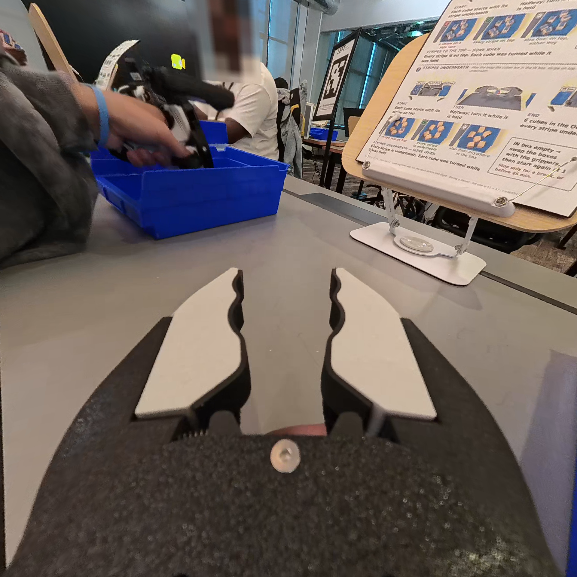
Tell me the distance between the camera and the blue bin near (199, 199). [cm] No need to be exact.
approximately 39 cm
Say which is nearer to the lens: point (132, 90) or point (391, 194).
point (132, 90)
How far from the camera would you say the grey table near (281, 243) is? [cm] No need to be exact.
approximately 42 cm
